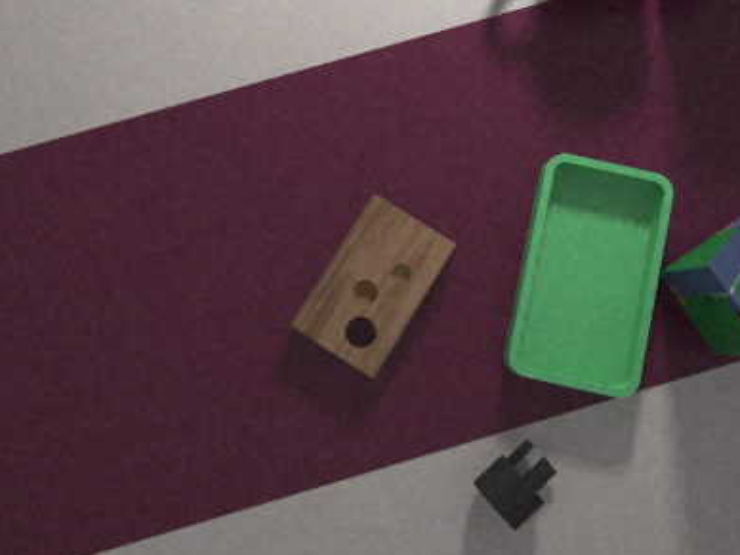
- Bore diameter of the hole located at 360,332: 2.1 cm
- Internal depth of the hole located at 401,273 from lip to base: 0.4 cm
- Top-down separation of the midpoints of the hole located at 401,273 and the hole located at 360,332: 4.7 cm
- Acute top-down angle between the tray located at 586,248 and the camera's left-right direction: 77 degrees
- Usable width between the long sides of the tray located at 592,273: 7.5 cm
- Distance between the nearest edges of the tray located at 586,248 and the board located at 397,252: 4.8 cm
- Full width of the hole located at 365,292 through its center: 1.6 cm
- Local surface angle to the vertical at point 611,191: 90 degrees
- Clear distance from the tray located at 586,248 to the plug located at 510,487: 4.0 cm
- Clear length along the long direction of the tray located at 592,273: 14.0 cm
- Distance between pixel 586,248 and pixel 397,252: 13.0 cm
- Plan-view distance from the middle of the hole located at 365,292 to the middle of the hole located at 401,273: 2.7 cm
